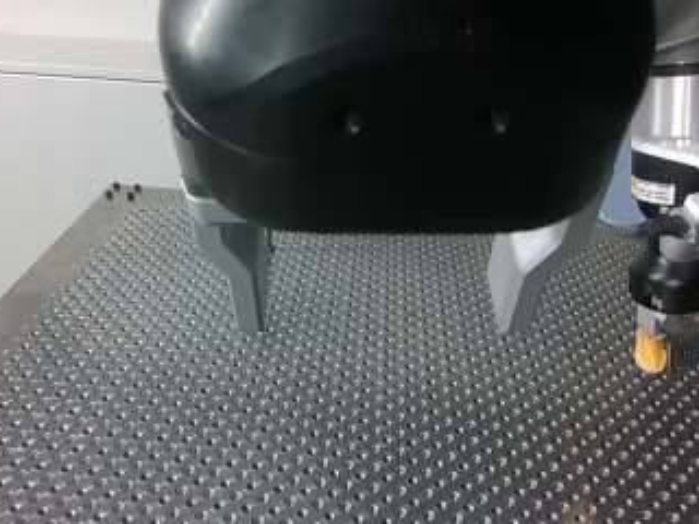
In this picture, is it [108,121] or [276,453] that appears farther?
[108,121]

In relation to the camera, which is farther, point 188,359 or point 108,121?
point 108,121

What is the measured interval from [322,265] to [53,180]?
1.02 meters

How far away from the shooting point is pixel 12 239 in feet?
5.30

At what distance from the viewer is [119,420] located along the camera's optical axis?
0.54 m

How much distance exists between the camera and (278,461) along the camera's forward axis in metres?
0.51

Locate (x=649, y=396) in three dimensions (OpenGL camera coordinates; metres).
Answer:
(0.273, -0.123, -0.611)

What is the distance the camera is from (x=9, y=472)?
0.48 m

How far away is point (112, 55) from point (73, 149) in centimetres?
22.9

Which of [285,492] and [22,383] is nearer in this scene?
[285,492]

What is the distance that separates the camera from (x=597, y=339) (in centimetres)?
68.6

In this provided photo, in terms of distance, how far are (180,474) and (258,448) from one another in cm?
6.3

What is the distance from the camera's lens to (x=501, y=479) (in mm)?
512

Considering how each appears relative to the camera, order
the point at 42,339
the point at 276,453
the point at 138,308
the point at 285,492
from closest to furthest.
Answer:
1. the point at 285,492
2. the point at 276,453
3. the point at 42,339
4. the point at 138,308

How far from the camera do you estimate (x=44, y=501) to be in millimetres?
463

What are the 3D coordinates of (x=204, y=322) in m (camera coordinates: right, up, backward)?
(-0.147, -0.061, -0.666)

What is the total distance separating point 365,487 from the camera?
493 mm

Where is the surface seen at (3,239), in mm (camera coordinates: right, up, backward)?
(-849, 56, -1616)

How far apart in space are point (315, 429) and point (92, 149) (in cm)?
116.9

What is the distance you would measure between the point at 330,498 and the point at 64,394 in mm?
250

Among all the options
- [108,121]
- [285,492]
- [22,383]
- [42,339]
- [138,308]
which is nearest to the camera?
[285,492]

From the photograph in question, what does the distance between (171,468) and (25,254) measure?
1334mm

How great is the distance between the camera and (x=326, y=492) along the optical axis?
19.15 inches
